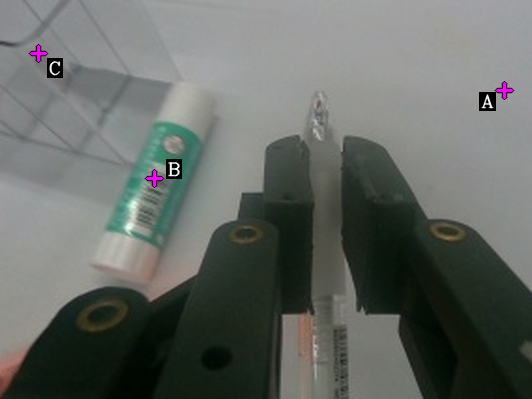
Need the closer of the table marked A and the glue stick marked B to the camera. the glue stick
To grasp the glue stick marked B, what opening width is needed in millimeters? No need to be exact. 25 mm
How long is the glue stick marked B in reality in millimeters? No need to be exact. 96 mm
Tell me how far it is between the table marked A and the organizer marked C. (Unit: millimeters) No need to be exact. 208 mm
